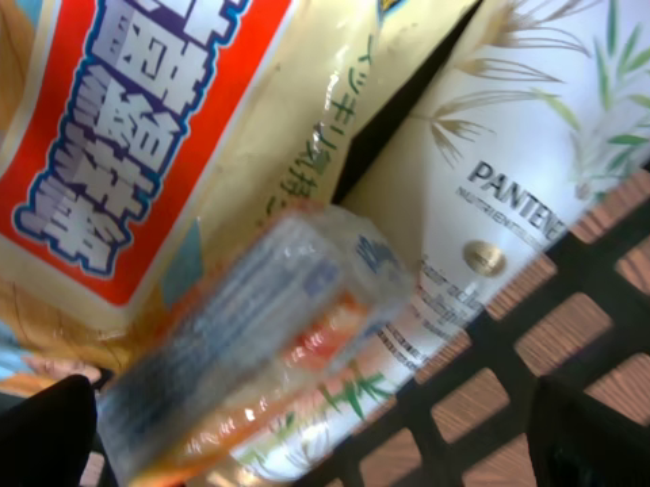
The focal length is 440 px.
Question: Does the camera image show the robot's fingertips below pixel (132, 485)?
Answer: no

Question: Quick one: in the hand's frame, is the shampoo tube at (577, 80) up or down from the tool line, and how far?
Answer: up 62 mm

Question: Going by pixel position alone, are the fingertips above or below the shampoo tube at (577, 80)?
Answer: below

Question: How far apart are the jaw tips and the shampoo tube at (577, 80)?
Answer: 99 mm

